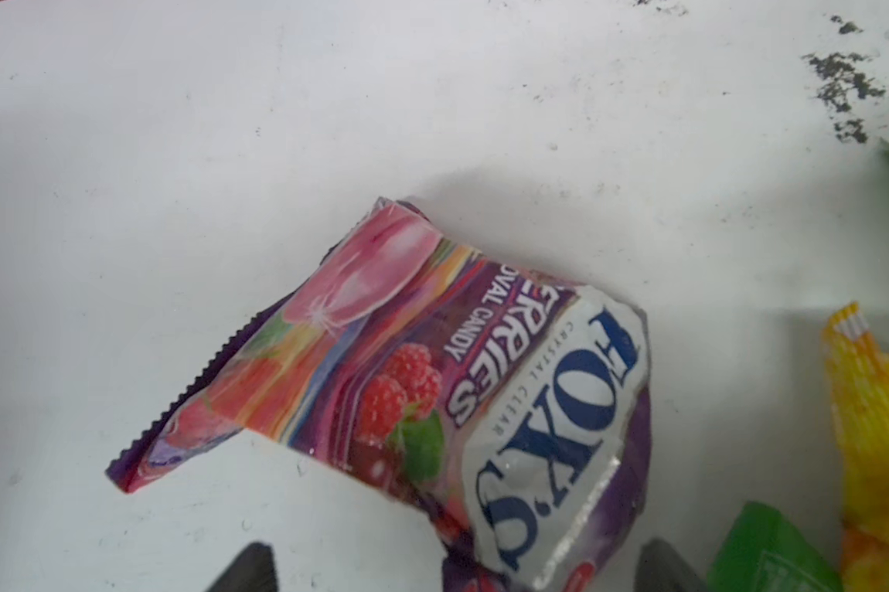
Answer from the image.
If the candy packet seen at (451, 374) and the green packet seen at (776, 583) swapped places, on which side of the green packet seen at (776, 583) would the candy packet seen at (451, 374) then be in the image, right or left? right
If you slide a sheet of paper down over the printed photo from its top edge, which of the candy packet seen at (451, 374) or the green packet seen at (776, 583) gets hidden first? the candy packet
